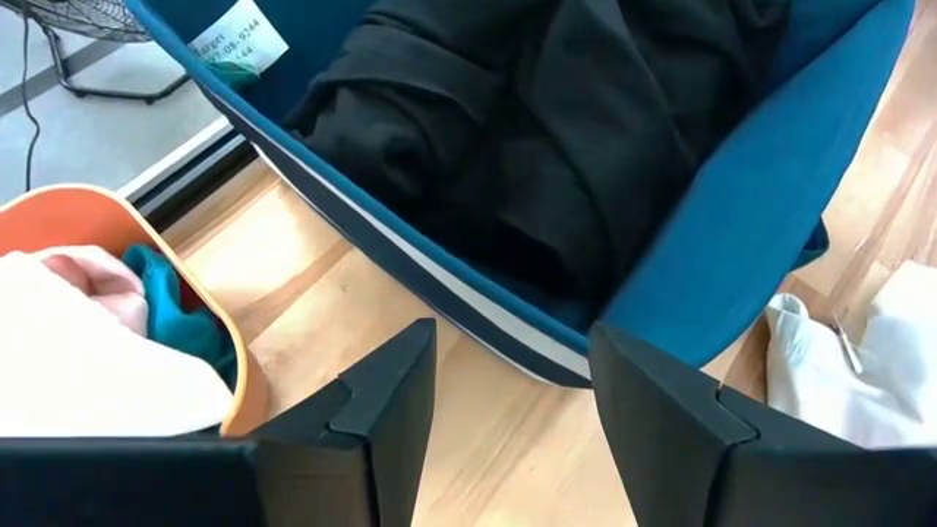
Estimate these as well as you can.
The fingertips would come level with the orange basin seen at (76, 217) after a forward move of 12.3 cm.
Centering the claw on the orange basin seen at (76, 217) means moving it 20.1 cm left and 0.1 cm up.
